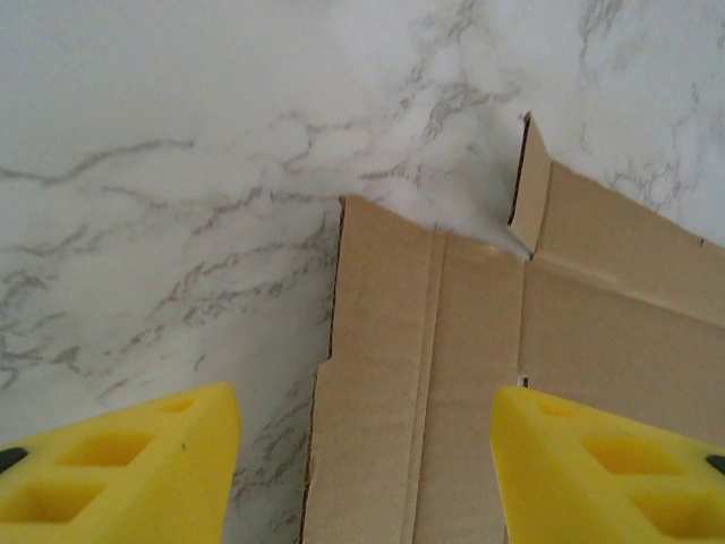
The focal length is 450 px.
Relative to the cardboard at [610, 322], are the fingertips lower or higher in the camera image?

Lower

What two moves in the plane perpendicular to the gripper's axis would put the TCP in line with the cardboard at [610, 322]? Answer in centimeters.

Right by 12.6 centimeters and down by 6.4 centimeters

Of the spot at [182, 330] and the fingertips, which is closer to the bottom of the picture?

The fingertips

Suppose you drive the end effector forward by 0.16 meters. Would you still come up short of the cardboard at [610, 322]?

Nope

